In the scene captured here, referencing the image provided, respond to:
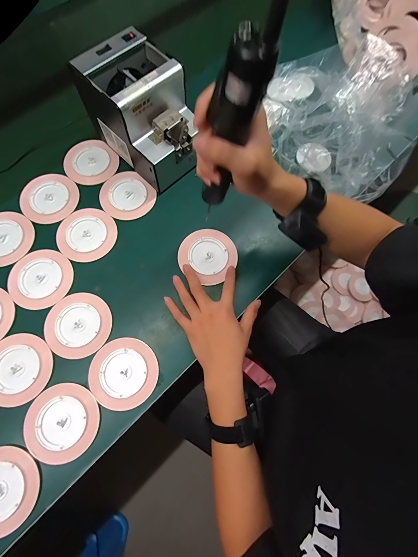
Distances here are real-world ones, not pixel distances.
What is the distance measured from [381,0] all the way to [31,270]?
97.5cm

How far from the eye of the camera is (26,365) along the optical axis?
0.40m

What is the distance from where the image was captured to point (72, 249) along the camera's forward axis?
0.46m

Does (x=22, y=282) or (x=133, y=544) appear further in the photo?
(x=133, y=544)

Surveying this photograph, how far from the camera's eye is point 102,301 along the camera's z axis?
433 mm

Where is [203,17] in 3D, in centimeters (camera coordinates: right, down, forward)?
(-1.9, -86.6, 88.1)

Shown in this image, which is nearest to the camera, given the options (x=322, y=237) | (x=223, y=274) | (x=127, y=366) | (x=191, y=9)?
(x=322, y=237)

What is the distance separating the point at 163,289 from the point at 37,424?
0.26m

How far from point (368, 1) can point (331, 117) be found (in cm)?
46.4

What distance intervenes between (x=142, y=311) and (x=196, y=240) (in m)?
0.15

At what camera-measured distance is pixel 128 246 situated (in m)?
0.46

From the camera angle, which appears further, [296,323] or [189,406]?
[296,323]

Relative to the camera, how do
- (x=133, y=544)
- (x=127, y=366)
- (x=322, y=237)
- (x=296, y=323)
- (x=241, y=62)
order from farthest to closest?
(x=133, y=544) > (x=296, y=323) > (x=127, y=366) > (x=322, y=237) > (x=241, y=62)

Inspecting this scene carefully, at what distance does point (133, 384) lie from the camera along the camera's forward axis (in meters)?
0.40

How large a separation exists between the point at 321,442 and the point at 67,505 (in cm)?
96.0

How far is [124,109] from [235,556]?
597 mm

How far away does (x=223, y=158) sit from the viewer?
26.2 centimetres

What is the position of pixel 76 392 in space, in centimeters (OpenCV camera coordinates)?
(-19.5, 16.8, 39.0)

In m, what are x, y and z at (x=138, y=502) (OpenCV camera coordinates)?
(-0.299, 0.952, 1.130)

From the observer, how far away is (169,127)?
419 millimetres

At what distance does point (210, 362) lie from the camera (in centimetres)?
38.7

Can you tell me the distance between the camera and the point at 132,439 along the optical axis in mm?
1213

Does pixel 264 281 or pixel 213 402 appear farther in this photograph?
pixel 264 281
